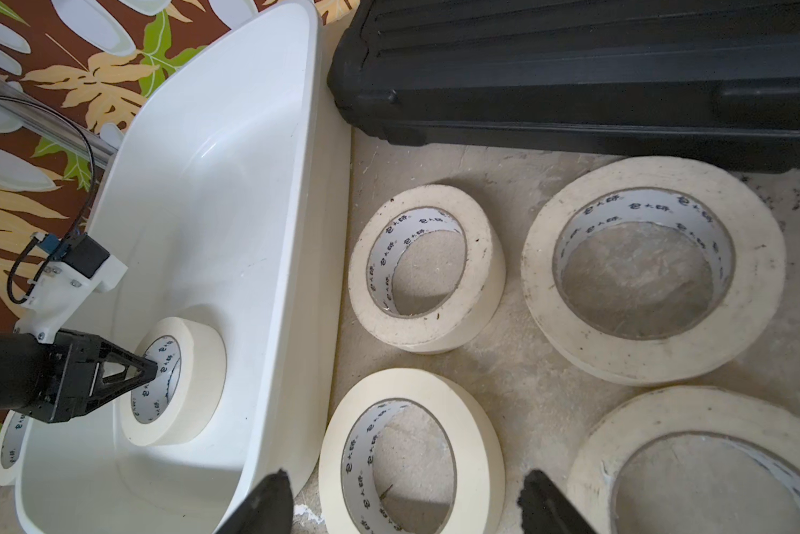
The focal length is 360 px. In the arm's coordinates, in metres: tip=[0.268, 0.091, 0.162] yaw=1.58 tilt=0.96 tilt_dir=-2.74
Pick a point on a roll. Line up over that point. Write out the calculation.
Roll: at (433, 208)
Where the gripper would land: (525, 470)
Gap right in the image ≈ -0.038 m
Gap up in the image ≈ 0.162 m
Image right, in the arm's axes = (cos(yaw), sin(yaw)) = (cos(1.58), sin(1.58)) = (-0.009, 1.000)
Image up, in the arm's axes = (-sin(yaw), cos(yaw)) = (-1.000, -0.009)
Move = gap right × image right + gap up × image up = -0.038 × (-0.009, 1.000) + 0.162 × (-1.000, -0.009) = (-0.162, -0.039) m
Target = tip + move = (0.268, 0.091) + (-0.162, -0.039) = (0.106, 0.052) m
Distance to move = √((-0.162)² + (-0.039)²) = 0.167 m
Lined up to begin with (within 0.02 m)? 0.167 ≥ 0.02, so no
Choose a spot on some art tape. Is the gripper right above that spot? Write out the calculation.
Art tape: at (169, 409)
Where the gripper would land: (525, 470)
Gap right in the image ≈ -0.307 m
Gap up in the image ≈ 0.039 m
Image right, in the arm's axes = (cos(yaw), sin(yaw)) = (cos(1.58), sin(1.58)) = (-0.009, 1.000)
Image up, in the arm's axes = (-sin(yaw), cos(yaw)) = (-1.000, -0.009)
Move = gap right × image right + gap up × image up = -0.307 × (-0.009, 1.000) + 0.039 × (-1.000, -0.009) = (-0.036, -0.307) m
Target = tip + move = (0.268, 0.091) + (-0.036, -0.307) = (0.232, -0.216) m
Distance to move = √((-0.036)² + (-0.307)²) = 0.309 m
Lined up (within 0.02 m)? 0.309 ≥ 0.02, so no
